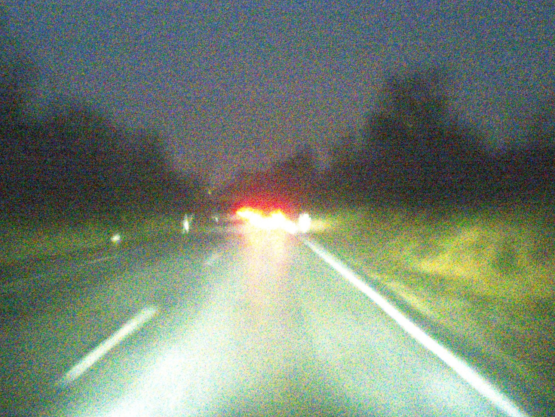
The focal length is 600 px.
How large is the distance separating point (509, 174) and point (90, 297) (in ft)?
47.9

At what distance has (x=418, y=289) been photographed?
11451 millimetres

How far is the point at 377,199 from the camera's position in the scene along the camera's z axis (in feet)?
134

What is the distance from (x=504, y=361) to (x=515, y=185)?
14189 mm

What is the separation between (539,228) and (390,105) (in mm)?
22075

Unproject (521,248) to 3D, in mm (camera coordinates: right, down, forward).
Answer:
(6281, 986, 15495)

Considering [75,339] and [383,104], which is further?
[383,104]

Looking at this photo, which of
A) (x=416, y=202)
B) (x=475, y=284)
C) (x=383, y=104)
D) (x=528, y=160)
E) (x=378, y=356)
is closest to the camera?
(x=378, y=356)

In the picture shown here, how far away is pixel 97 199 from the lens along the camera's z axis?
37.8 meters

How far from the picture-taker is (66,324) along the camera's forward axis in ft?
27.2

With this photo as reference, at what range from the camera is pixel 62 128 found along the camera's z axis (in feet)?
118

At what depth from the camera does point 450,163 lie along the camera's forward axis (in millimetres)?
29529

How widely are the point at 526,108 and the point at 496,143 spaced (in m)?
1.81

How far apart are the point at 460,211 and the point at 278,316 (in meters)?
16.3

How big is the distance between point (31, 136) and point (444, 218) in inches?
788

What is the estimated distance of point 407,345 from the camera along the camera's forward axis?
6942 mm

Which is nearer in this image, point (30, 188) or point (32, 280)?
point (32, 280)

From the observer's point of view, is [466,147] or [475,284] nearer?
[475,284]

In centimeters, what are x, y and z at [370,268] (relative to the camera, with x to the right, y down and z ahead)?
(238, 148, 1545)

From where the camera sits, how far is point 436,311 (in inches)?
359

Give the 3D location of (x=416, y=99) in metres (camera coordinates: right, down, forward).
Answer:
(8.14, -6.06, 35.36)

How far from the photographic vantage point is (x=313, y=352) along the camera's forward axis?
664 centimetres

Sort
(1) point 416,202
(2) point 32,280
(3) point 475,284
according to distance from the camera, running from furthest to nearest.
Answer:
(1) point 416,202, (2) point 32,280, (3) point 475,284
